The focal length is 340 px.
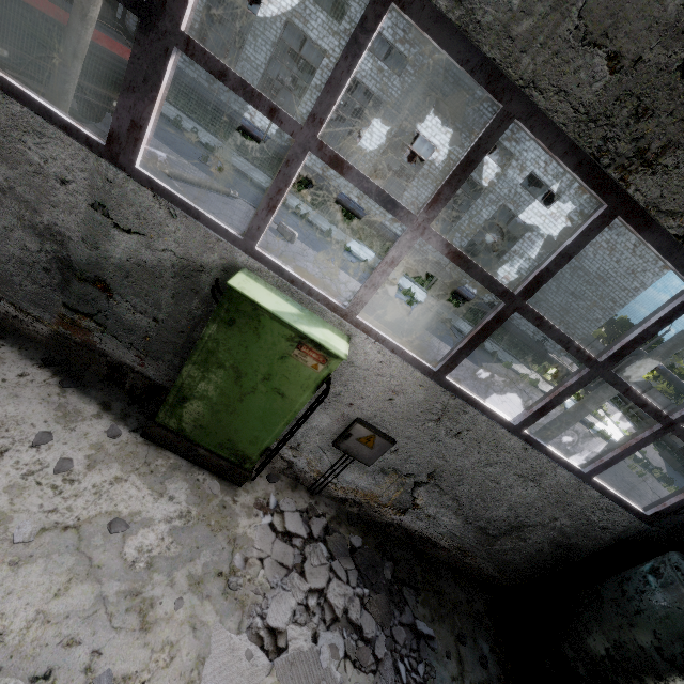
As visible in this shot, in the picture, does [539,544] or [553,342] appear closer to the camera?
[539,544]

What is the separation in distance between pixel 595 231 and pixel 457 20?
6.92 ft

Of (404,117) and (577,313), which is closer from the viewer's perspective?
(404,117)

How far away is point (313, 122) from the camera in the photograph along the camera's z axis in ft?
9.69

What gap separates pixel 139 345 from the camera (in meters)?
4.19

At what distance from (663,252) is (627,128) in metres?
1.21

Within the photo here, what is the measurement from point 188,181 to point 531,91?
11108 mm

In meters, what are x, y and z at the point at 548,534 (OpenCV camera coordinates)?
(3.13, 2.92, 5.18)

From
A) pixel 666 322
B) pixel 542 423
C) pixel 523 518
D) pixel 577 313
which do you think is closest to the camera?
pixel 666 322

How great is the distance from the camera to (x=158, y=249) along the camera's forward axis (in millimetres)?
3582

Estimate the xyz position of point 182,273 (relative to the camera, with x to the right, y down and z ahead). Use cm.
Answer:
(-172, -74, 368)

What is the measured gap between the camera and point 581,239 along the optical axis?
3.21 metres

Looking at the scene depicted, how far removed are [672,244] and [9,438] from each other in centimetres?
668

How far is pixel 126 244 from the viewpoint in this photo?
11.8 ft

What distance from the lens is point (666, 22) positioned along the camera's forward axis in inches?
96.0

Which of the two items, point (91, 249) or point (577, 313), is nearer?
point (91, 249)

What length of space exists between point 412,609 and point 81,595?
395 centimetres

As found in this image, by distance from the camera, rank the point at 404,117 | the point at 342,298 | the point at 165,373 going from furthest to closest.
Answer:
the point at 404,117, the point at 342,298, the point at 165,373

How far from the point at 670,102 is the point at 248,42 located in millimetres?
26510

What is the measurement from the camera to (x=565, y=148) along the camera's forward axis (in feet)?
9.45

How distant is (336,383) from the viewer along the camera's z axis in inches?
165

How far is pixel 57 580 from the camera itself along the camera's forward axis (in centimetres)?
293

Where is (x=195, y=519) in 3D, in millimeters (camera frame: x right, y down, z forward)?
(-1683, 2038, 3916)
